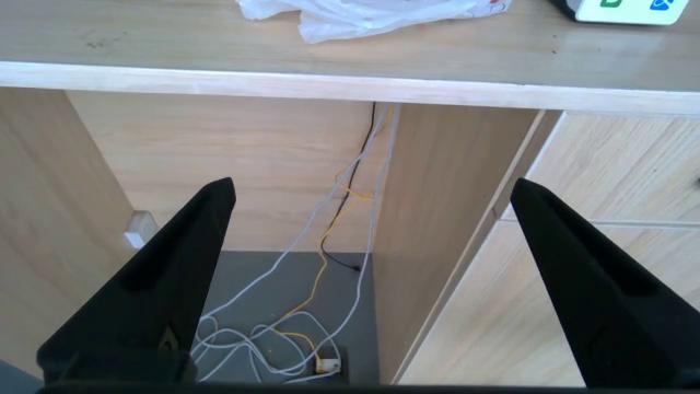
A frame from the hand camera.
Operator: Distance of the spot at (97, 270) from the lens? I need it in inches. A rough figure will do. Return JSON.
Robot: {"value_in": 37}
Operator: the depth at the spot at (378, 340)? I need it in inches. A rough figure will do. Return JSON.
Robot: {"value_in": 42}
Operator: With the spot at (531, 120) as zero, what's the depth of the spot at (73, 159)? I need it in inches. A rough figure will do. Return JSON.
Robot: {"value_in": 21}
